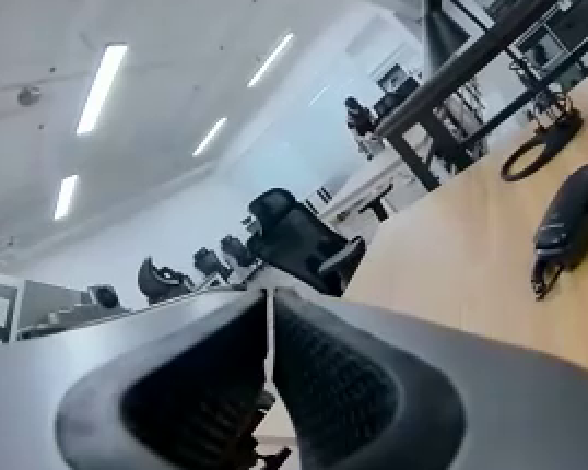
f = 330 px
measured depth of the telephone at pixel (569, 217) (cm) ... 33
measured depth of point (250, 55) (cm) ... 486
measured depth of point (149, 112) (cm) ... 436
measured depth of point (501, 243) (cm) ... 52
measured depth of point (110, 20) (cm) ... 257
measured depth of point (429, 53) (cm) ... 61
